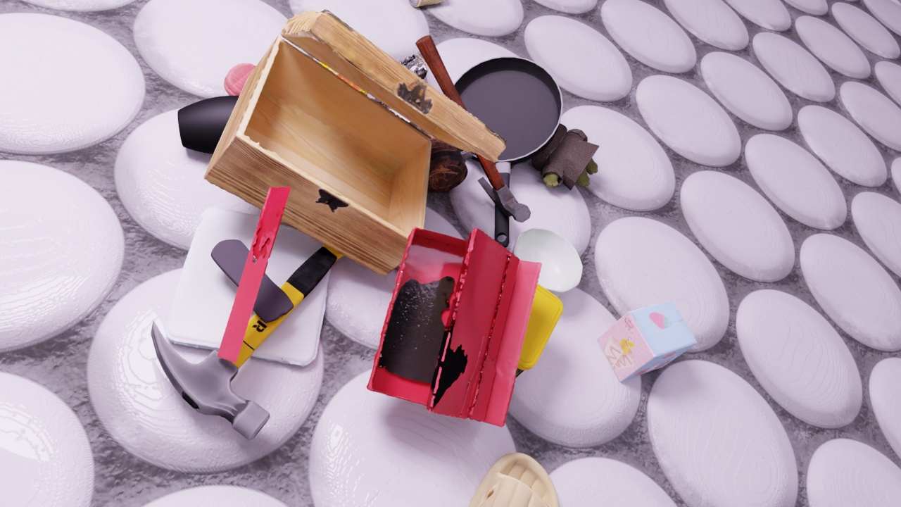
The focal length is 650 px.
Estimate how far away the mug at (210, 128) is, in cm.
94.4
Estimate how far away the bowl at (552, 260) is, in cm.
101.3
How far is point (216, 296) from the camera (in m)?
0.826
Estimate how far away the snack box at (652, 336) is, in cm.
98.5
